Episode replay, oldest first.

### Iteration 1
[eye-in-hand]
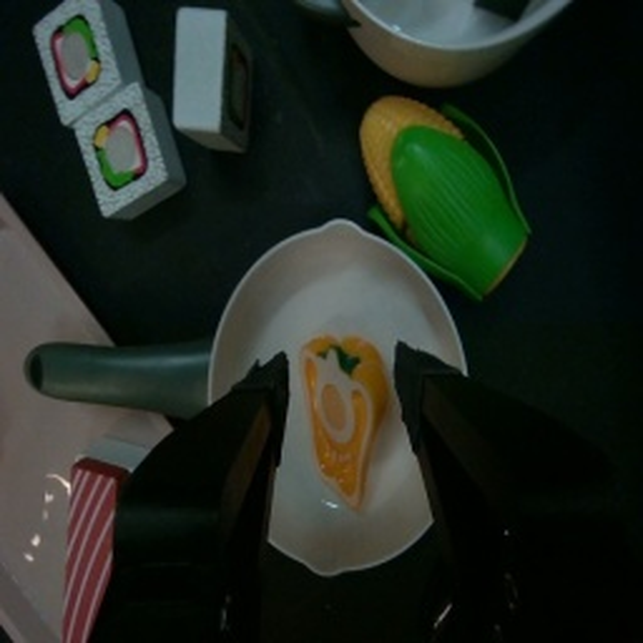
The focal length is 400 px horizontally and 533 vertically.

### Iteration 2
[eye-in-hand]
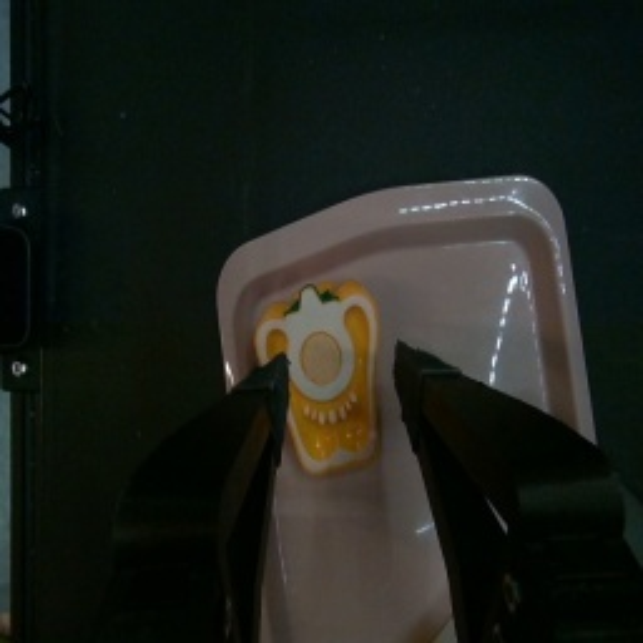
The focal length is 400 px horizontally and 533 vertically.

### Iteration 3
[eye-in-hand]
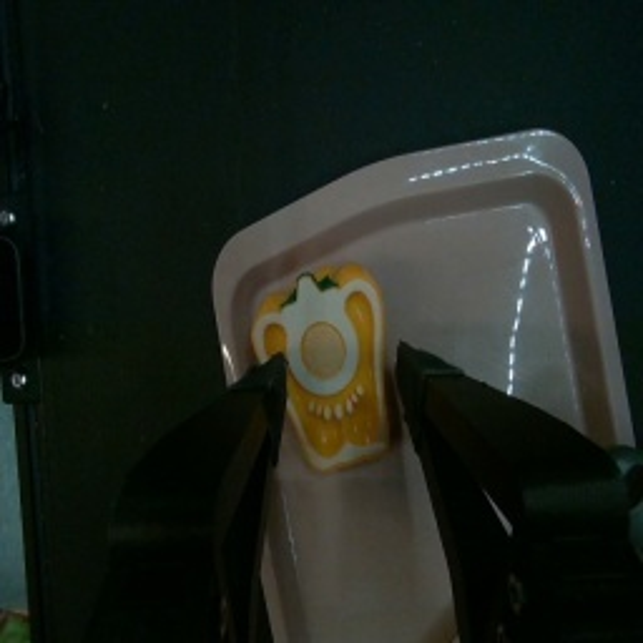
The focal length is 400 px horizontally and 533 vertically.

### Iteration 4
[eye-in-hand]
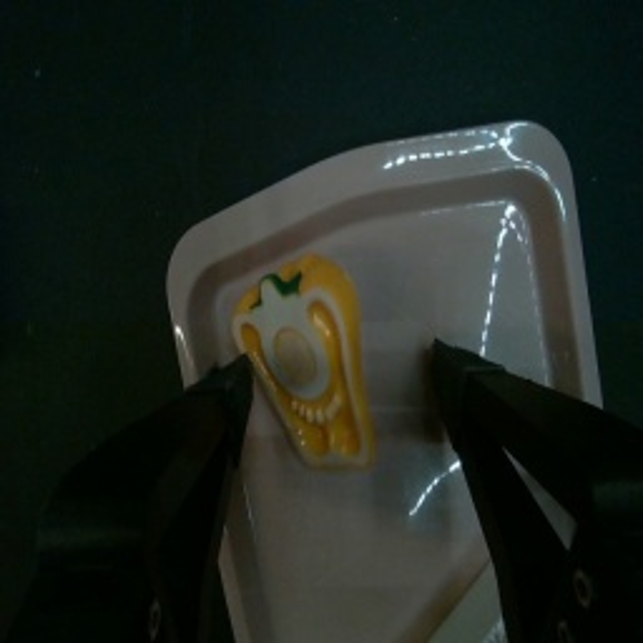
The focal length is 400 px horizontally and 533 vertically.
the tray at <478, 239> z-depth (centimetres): 15
